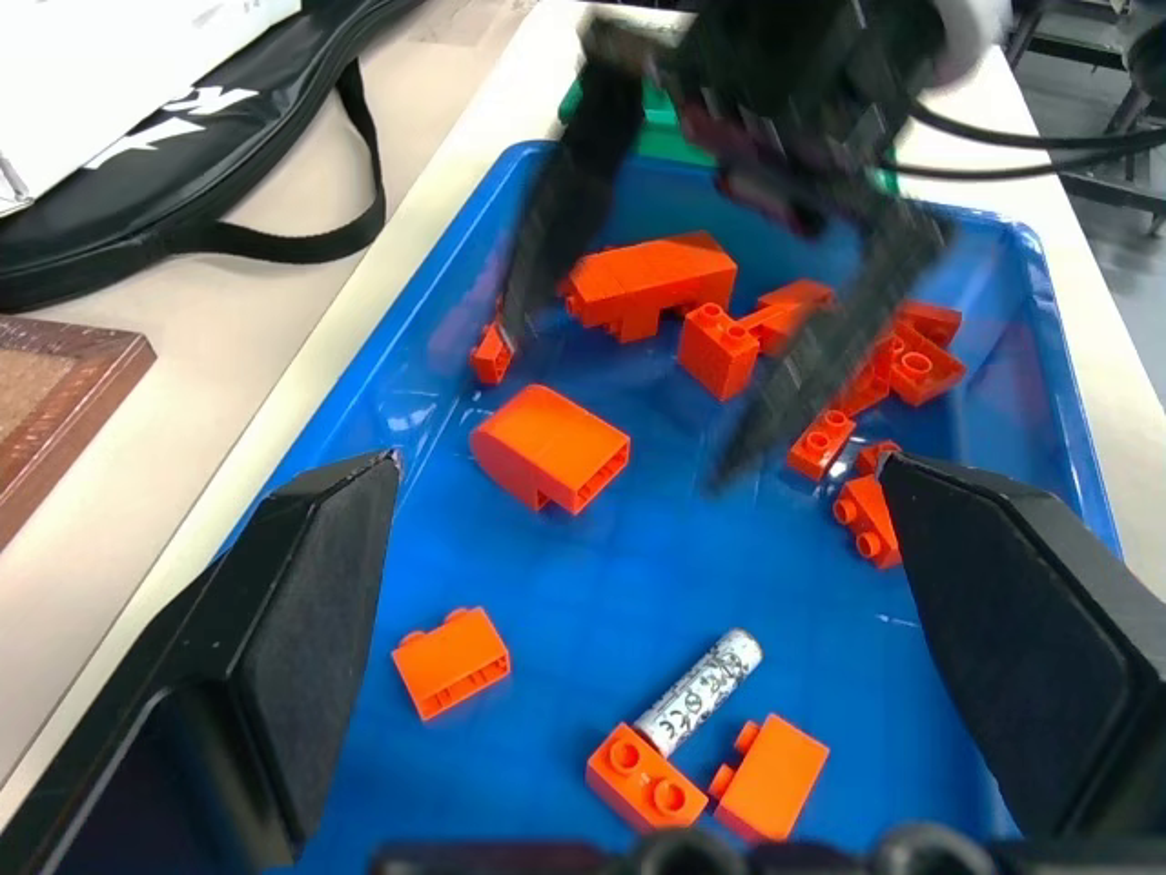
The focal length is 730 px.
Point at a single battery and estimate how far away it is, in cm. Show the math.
Pixel: (698, 686)
Opposite edges: (686, 673), (718, 706)
Apparent size = √((718 - 686)² + (706 - 673)²) = 46 px
Real size ≈ 1.2 cm
Distance from the camera = focal length × real size / apparent size = 730 × 1.2 / 46 = 19.0 cm
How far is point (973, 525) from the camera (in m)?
0.079
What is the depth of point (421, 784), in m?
0.195
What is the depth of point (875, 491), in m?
0.247
